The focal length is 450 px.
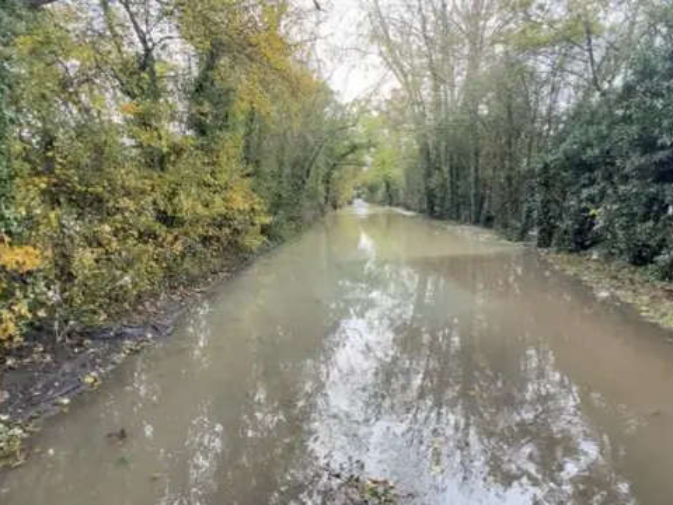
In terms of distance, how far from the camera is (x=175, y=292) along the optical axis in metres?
8.39

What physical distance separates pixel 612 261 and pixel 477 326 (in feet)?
19.4

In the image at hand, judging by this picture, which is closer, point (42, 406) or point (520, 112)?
point (42, 406)

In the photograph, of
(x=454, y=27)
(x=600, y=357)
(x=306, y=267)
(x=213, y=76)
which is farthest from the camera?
(x=454, y=27)

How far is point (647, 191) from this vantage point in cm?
922

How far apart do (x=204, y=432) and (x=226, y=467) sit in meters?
0.60

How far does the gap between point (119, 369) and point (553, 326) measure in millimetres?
5758

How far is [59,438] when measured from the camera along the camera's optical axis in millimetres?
3786

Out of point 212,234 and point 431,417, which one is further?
point 212,234

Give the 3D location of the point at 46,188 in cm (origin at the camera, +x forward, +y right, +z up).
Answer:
(611, -376, 83)

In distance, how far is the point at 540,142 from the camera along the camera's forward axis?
55.0 ft

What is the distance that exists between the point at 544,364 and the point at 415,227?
19207mm

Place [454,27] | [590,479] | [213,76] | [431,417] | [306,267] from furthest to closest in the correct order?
1. [454,27]
2. [306,267]
3. [213,76]
4. [431,417]
5. [590,479]

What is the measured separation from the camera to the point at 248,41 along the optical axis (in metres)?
8.55

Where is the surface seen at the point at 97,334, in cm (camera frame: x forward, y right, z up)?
(578, -295, -102)

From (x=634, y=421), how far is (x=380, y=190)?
6390cm

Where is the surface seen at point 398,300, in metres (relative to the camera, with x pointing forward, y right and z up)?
(8.38, 1.17, -0.90)

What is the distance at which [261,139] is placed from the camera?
15.2m

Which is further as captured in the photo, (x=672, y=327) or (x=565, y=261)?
(x=565, y=261)

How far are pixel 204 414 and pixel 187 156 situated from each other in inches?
244

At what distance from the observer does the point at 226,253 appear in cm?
1187

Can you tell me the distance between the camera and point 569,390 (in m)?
4.41

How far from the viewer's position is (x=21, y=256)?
4.10 m
